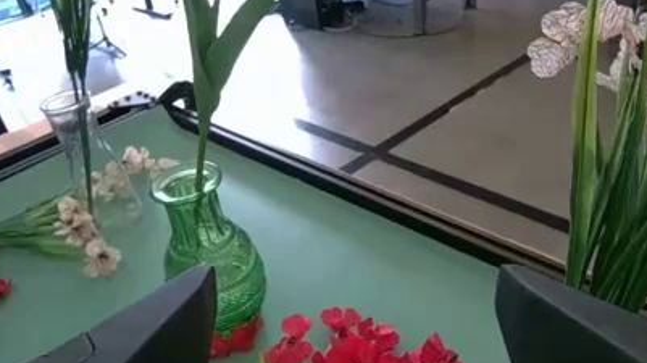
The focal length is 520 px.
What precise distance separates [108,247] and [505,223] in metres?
1.568

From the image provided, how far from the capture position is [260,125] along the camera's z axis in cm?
267.0

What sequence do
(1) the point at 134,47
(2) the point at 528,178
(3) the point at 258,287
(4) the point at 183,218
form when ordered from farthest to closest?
(1) the point at 134,47 → (2) the point at 528,178 → (3) the point at 258,287 → (4) the point at 183,218

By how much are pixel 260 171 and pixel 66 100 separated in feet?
0.704

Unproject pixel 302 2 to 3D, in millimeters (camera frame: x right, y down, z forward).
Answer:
(-149, -1265, 3770)

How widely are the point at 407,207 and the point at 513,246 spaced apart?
0.343ft

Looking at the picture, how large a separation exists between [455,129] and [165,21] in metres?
2.872

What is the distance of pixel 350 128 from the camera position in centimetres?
252.3

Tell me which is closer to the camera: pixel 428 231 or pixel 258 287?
pixel 258 287

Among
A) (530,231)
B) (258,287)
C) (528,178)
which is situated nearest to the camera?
(258,287)

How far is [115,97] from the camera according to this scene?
808 millimetres

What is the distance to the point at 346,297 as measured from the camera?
0.422 m

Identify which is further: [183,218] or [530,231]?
[530,231]

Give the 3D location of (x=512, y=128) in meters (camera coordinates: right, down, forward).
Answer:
(0.838, -0.235, 2.345)

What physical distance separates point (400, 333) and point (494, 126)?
2.146 metres

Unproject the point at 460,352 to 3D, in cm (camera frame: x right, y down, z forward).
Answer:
(9.7, 12.1, 36.6)

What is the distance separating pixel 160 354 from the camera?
0.073 meters

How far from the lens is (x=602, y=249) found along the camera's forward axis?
176 millimetres

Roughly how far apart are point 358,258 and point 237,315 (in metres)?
0.126

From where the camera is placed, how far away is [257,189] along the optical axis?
57.5 cm

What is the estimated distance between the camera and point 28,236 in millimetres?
530

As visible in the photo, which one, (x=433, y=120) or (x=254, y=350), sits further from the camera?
(x=433, y=120)

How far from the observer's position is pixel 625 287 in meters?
0.174
